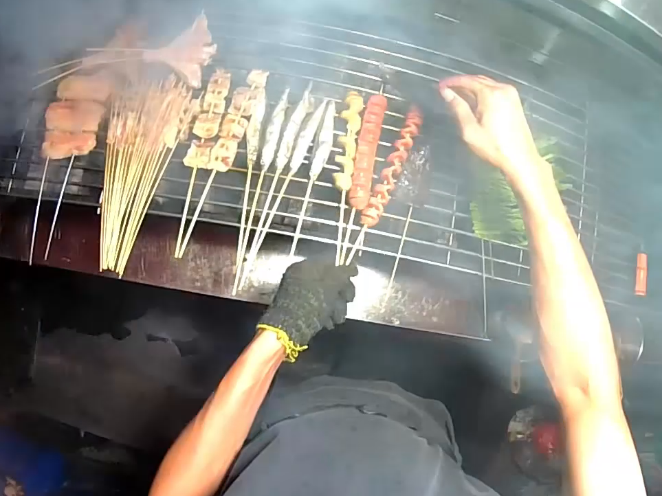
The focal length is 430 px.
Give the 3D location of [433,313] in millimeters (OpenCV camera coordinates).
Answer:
(187, 117, 751)

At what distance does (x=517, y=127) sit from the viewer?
413 mm

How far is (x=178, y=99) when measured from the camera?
1.822 feet

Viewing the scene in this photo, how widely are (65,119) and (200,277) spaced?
35.1cm

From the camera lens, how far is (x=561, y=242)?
39.4 cm

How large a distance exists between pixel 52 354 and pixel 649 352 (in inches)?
70.65

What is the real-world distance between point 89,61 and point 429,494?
723 mm

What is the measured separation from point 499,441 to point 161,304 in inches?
56.08

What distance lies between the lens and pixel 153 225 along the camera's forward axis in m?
0.712

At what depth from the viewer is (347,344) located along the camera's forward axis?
4.810 ft

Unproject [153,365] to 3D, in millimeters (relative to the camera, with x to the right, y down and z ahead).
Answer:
(-599, 384, 1296)

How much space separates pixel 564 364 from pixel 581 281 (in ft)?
0.280

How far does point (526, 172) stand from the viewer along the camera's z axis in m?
0.411

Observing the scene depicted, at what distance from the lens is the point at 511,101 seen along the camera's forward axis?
16.21 inches

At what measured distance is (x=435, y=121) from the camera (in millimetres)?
601

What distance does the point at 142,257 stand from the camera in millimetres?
703

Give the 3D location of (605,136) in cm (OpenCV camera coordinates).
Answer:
(49.6, -21.8, 63.6)
